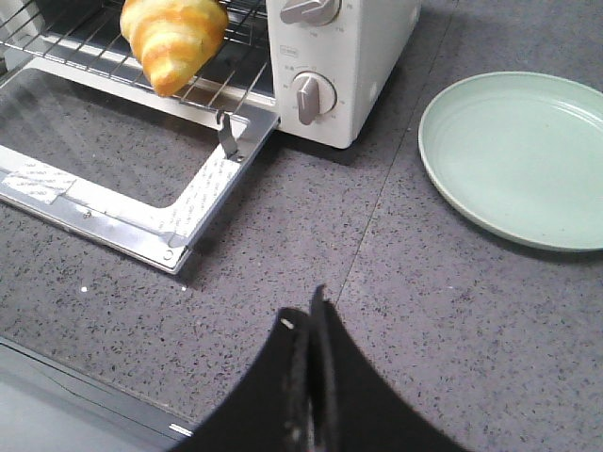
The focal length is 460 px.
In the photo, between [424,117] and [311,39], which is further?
[424,117]

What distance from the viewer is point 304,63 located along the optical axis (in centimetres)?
33.1

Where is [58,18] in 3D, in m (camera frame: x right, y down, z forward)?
(-0.239, -0.197, 0.468)

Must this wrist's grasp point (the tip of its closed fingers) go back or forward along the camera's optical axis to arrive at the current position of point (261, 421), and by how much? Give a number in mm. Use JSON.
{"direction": "back", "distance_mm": 49}

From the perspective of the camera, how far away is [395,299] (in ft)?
1.09

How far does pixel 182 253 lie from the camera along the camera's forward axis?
0.32m

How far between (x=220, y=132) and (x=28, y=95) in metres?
0.25

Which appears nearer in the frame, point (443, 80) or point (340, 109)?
point (340, 109)

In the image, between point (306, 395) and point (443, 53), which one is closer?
point (306, 395)

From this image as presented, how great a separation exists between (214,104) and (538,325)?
11.95 inches

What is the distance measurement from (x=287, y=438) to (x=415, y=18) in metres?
0.48

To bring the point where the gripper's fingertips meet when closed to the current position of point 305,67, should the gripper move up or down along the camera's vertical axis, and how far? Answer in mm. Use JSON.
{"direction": "up", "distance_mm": 138}

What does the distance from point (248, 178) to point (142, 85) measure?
0.421 ft

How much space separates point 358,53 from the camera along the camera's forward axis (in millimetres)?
310

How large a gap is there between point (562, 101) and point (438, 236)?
19.1cm

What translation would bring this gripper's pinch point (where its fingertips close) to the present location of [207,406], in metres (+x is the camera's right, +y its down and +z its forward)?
(-0.060, 0.088, 0.175)

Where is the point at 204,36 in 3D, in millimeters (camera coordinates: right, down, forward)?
(-71, -136, 356)

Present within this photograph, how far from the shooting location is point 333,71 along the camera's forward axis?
1.070ft

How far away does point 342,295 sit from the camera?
0.34 m

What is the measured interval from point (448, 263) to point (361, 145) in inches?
5.38

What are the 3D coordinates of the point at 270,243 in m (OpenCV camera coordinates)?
(-0.022, 0.022, 0.363)

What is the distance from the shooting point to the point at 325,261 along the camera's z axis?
0.35 metres

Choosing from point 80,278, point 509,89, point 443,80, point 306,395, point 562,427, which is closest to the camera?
point 306,395

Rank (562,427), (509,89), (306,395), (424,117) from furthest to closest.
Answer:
1. (509,89)
2. (424,117)
3. (562,427)
4. (306,395)

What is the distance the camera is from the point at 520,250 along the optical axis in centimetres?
35.5

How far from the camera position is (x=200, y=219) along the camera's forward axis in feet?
1.08

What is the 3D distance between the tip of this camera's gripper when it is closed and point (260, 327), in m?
0.21
